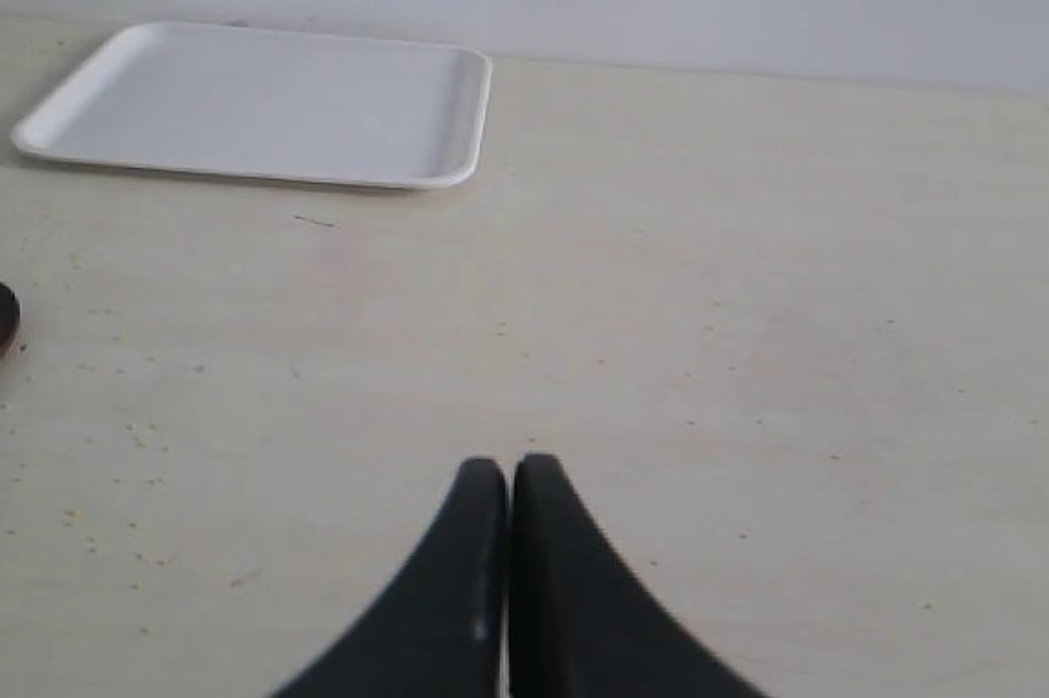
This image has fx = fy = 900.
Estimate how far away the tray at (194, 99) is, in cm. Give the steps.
Physical span ≈ 26.0 cm
Edges: (59, 86), (483, 122)
Span in pixels = √((483 - 59)² + (122 - 86)²) = 426 px
Distance from the camera = focal length · physical span / span in pixels = 900 · 26.0 / 426 = 54.9 cm
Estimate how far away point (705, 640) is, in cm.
29.4
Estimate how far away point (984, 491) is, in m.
0.35
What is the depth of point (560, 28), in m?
0.65
